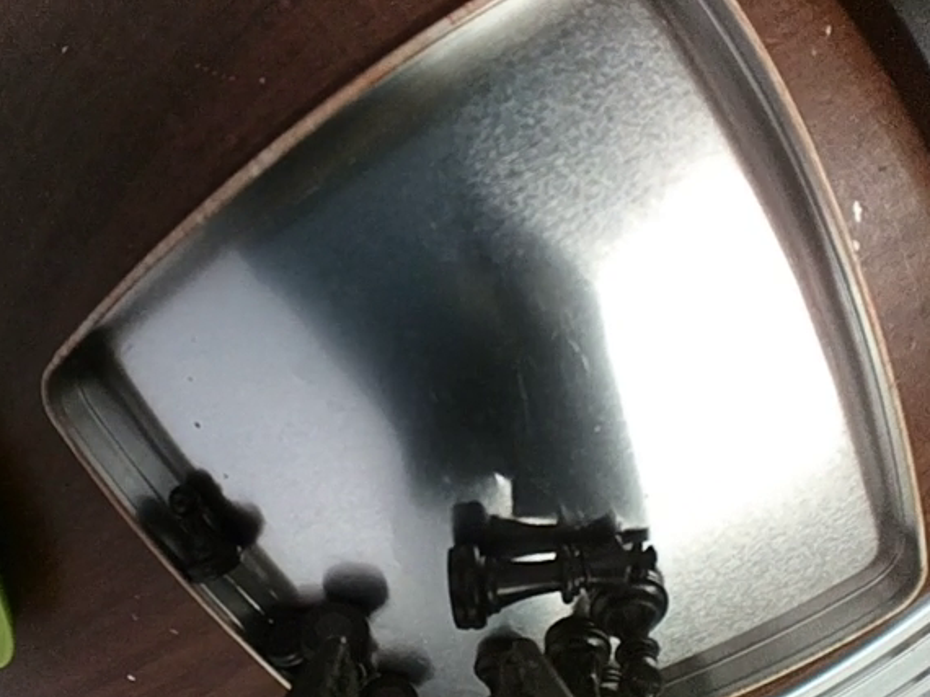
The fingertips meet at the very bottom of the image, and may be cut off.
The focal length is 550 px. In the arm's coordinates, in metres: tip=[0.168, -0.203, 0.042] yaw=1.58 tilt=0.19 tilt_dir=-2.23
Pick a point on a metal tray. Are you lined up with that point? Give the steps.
Metal tray: pixel (576, 178)
Where the gripper would land: (441, 599)
Gap right in the picture ≈ 0.023 m
Gap up in the picture ≈ 0.085 m
Picture right, in the arm's axes = (cos(yaw), sin(yaw)) = (cos(1.58), sin(1.58)) = (-0.009, 1.000)
Picture up, in the arm's axes = (-sin(yaw), cos(yaw)) = (-1.000, -0.009)
Move = gap right × picture right + gap up × picture up = 0.023 × (-0.009, 1.000) + 0.085 × (-1.000, -0.009) = (-0.085, 0.022) m
Goal = tip + move = (0.168, -0.203) + (-0.085, 0.022) = (0.083, -0.181) m
Distance to move = √((-0.085)² + 0.022²) = 0.088 m
Lined up (within 0.02 m)? 0.088 ≥ 0.02, so no
